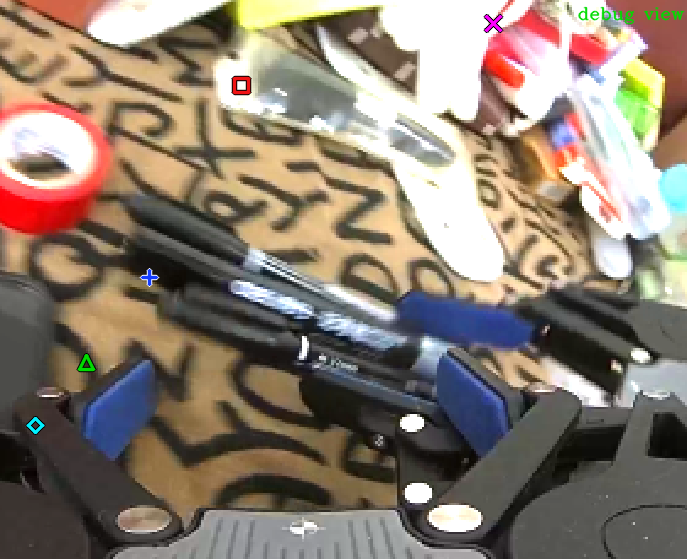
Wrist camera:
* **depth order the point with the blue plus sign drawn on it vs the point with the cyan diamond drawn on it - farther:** the point with the blue plus sign drawn on it
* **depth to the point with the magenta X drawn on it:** 33.0 cm
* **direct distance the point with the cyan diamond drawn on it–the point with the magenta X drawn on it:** 36.1 cm
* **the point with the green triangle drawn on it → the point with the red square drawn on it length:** 15.3 cm
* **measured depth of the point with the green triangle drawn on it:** 14.9 cm
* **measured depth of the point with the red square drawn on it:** 23.9 cm
